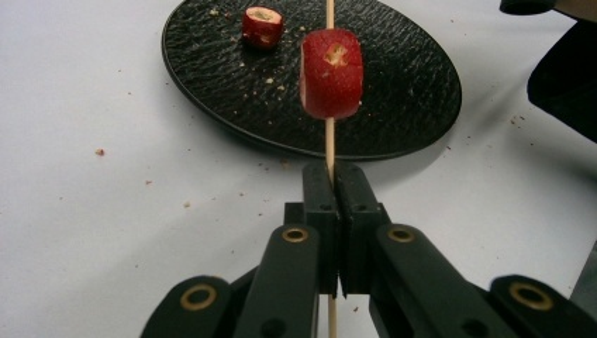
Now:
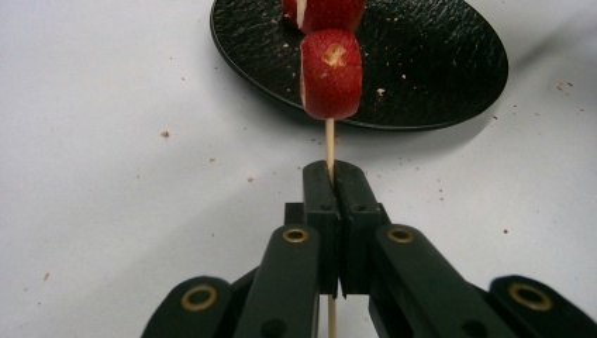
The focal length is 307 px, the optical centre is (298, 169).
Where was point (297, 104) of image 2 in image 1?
[241, 128]
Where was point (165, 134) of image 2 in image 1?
[100, 152]
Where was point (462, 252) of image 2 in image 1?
hidden
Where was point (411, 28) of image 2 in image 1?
[373, 54]
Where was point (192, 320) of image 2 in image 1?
on the gripper
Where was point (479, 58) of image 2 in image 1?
[435, 88]
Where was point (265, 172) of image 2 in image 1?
[204, 198]
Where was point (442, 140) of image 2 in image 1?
[394, 169]
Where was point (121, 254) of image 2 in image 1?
[25, 288]
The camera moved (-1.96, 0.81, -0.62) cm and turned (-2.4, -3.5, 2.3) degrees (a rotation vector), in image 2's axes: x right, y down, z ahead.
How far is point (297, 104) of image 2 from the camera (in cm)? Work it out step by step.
Match in image 1: (241, 128)
Lens distortion: small
Corrected for the turn = (241, 128) rotated by (2.4, 3.5, -2.3) degrees = (258, 117)
Disparity in x = 258 - 297 = -39 px
Pixels from centre = 258 - 298 = -40 px
Depth = (focal length * move right - pixels from centre * move ahead) / disparity = (307 * (-1.96) - (-40) * (-0.62)) / (-39) = (-601.72 - 24.8) / (-39) = -626.52 / (-39) = 16.1 cm
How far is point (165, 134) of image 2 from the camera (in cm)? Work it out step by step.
Match in image 1: (100, 152)
Lens distortion: small
Corrected for the turn = (100, 152) rotated by (2.4, 3.5, -2.3) degrees = (124, 147)
Disparity in x = 124 - 165 = -41 px
Pixels from centre = 124 - 298 = -174 px
Depth = (focal length * move right - pixels from centre * move ahead) / disparity = (307 * (-1.96) - (-174) * (-0.62)) / (-41) = (-601.72 - 107.88) / (-41) = -709.6 / (-41) = 17.3 cm
